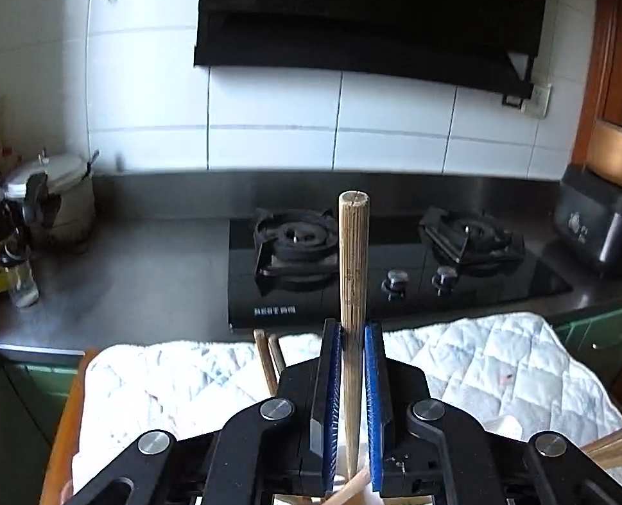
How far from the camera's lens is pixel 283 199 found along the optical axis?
1011 millimetres

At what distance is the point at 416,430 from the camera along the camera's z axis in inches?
2.93

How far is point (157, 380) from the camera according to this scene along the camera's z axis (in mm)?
479

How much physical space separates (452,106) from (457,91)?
4.5 centimetres

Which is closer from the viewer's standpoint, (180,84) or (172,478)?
(172,478)

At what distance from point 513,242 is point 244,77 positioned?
76.0 centimetres

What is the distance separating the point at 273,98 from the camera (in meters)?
0.908

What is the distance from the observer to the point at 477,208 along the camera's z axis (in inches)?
43.90

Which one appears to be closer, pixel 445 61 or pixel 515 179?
pixel 445 61

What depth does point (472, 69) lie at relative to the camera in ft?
2.868

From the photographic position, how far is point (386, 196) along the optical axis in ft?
3.447

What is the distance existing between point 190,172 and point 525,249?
0.871 m

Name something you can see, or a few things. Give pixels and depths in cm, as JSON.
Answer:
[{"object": "black appliance", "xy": [606, 227], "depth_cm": 76.2}, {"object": "pot", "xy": [58, 196], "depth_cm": 70.3}, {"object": "pale wooden chopstick", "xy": [353, 258], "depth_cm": 11.2}]

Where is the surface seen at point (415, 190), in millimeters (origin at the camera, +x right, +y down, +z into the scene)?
(288, -170, 1058)

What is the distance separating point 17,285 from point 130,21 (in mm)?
632

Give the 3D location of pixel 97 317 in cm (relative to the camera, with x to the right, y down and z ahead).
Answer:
(-37.1, 11.6, 60.9)

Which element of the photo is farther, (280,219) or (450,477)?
(280,219)

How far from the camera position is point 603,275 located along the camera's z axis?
2.638 ft
